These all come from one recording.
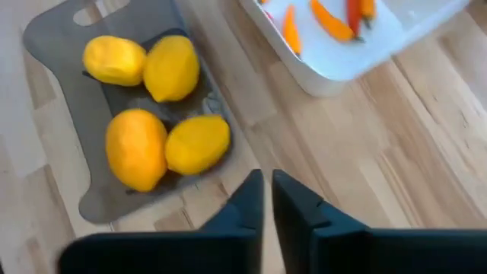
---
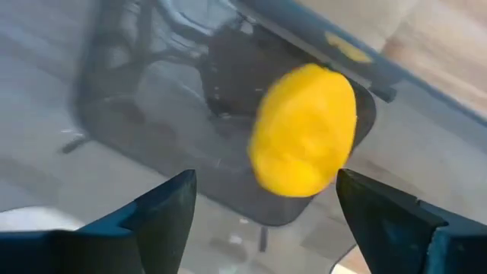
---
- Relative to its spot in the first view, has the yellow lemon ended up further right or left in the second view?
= right
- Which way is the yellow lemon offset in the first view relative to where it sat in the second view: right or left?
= left
